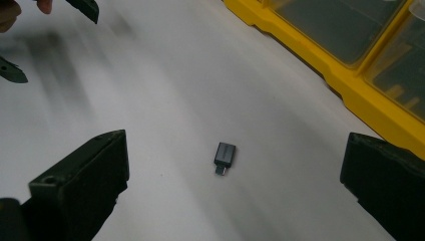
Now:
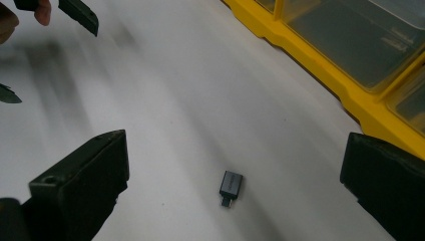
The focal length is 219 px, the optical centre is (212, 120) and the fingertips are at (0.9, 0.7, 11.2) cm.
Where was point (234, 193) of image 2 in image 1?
[227, 161]
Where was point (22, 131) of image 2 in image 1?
[25, 114]
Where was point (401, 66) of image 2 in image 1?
[374, 41]
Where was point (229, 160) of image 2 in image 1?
[222, 133]
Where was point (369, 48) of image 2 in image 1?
[346, 27]
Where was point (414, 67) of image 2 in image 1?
[384, 40]
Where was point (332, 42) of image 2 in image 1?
[315, 24]
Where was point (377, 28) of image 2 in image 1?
[356, 13]
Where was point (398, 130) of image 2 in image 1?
[376, 100]
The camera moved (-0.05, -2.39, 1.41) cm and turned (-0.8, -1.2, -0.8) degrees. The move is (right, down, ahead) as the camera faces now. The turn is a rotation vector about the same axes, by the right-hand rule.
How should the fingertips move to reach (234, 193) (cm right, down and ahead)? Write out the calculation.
Match in image 1: (227, 161)
Lens distortion: small
With the camera's turn undone = (227, 161) rotated by (0.8, 1.2, 0.8) degrees = (231, 158)
Disparity in y = 158 - 193 = -35 px
Pixels from centre = 158 - 120 = 38 px
Depth = (focal length * move down - pixels from centre * move ahead) / disparity = (219 * (-2.39) - 38 * 1.41) / (-35) = (-523.41 - 53.58) / (-35) = -576.99 / (-35) = 16.5 cm
Right of the camera = (x - centre x) * depth / focal length = (234 - 212) * 16.5 / 219 = 1.7 cm
Down from the camera = (y - centre y) * depth / focal length = (193 - 120) * 16.5 / 219 = 5.5 cm
Offset = (right, down, depth) - fingertips = (1.7, 5.5, 16.5) - (0.9, 0.7, 11.2) = (0.8, 4.8, 5.3) cm
Is that point where the fingertips would close? no
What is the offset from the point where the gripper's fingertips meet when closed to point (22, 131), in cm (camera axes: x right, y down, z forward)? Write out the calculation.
Match in image 1: (25, 114)
Lens distortion: small
With the camera's turn undone = (25, 114) rotated by (0.8, 1.2, 0.8) degrees = (33, 109)
Disparity in y = 109 - 131 = -22 px
Pixels from centre = 109 - 120 = -11 px
Depth = (focal length * move down - pixels from centre * move ahead) / disparity = (219 * (-2.39) - (-11) * 1.41) / (-22) = (-523.41 - (-15.51)) / (-22) = -507.9 / (-22) = 23.1 cm
Right of the camera ≈ -20.3 cm
Down from the camera ≈ 1.1 cm
Offset = (right, down, depth) - fingertips = (-20.3, 1.1, 23.1) - (0.9, 0.7, 11.2) = (-21.2, 0.4, 11.9) cm
Is that point where the fingertips would close? no
